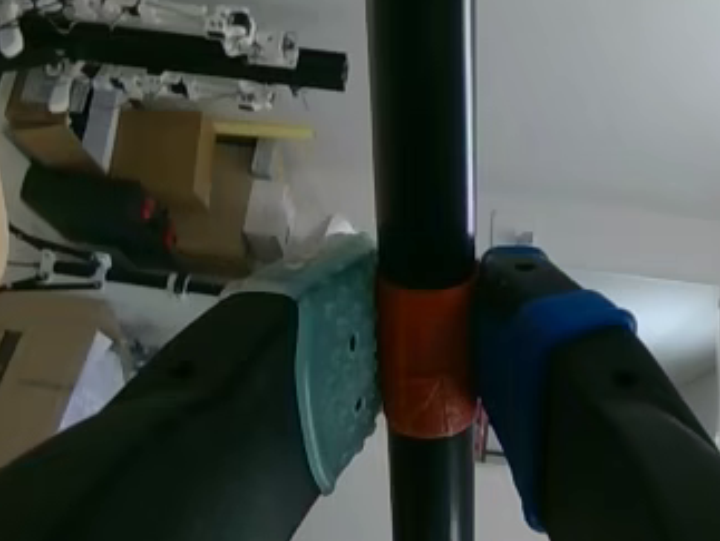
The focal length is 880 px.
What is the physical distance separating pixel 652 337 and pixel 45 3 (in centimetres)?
178.6

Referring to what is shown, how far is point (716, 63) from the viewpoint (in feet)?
5.854

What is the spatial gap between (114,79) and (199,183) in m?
0.414

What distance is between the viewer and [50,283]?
169.2 cm

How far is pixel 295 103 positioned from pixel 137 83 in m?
0.462

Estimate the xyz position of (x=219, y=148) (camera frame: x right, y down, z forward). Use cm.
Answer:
(-38.8, -34.9, 256.8)

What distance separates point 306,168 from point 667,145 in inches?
43.68

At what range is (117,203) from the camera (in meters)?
2.225

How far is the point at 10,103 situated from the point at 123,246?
0.465 meters

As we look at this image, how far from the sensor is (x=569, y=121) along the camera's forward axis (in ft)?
7.038

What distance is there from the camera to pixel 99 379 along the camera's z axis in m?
2.142

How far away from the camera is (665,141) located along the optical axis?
214.1 centimetres

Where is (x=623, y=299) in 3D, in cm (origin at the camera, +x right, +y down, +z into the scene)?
(78.7, 8.8, 254.2)

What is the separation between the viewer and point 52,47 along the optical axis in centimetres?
189.7

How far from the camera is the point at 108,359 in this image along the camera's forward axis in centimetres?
218.6

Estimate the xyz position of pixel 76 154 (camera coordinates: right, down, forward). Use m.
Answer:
(-0.657, -0.276, 2.190)

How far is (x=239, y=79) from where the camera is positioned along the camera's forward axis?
190.4 cm
